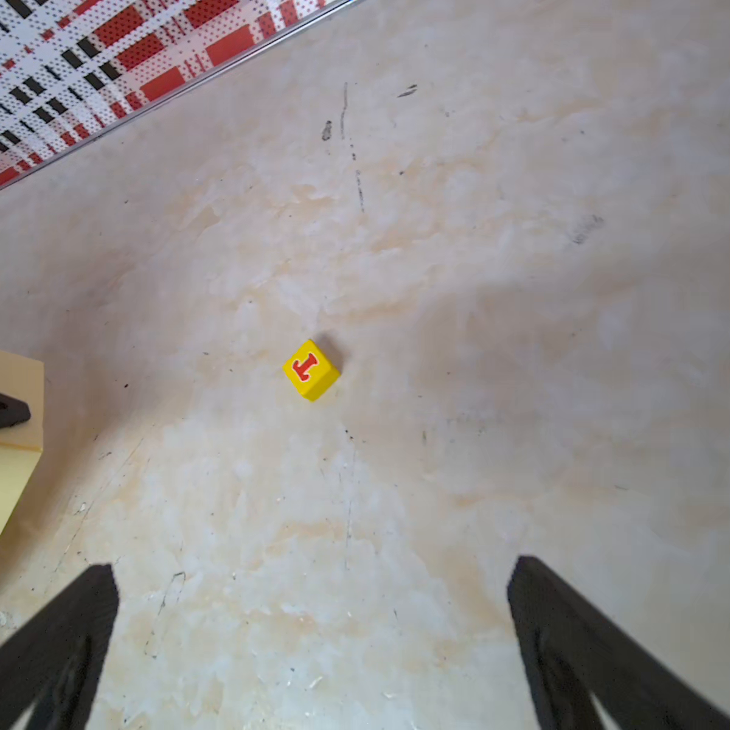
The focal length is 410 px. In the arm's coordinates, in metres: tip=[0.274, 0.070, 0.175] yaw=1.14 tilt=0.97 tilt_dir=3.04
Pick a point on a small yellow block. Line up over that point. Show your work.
Small yellow block: pixel (310, 371)
Going straight down, the gripper lands at: (430, 568)
Offset right in the image ≈ -0.062 m
Offset up in the image ≈ 0.115 m
Image right, in the arm's axes = (cos(yaw), sin(yaw)) = (cos(1.14), sin(1.14)) = (0.418, 0.909)
Image up, in the arm's axes = (-sin(yaw), cos(yaw)) = (-0.909, 0.418)
Move = offset right · image right + offset up · image up = -0.062 · (0.418, 0.909) + 0.115 · (-0.909, 0.418) = (-0.130, -0.008) m
Target = tip + move = (0.274, 0.070) + (-0.130, -0.008) = (0.144, 0.062) m
Length of the move = √((-0.130)² + (-0.008)²) = 0.130 m
Lined up already (within 0.02 m)? 0.130 ≥ 0.02, so no
